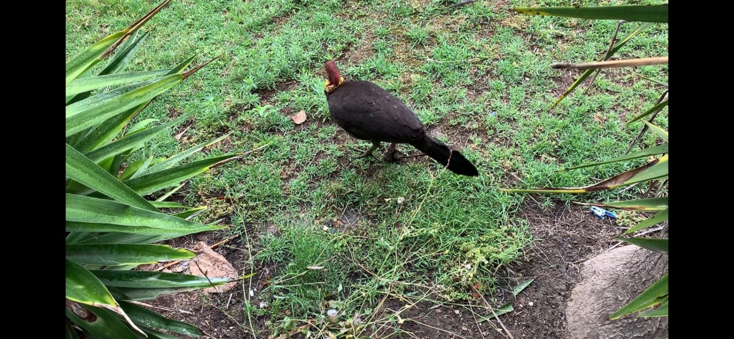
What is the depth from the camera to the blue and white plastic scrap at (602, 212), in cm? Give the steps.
Opposite edges: (589, 207), (615, 218)
Real size parallel to the image plane ≈ 19.6 cm
Size in pixels = √((615 - 589)² + (218 - 207)²) = 28 px
Focal length ≈ 430 px
Distance = focal length × real size / size in pixels = 430 × 19.6 / 28 = 301.0 cm
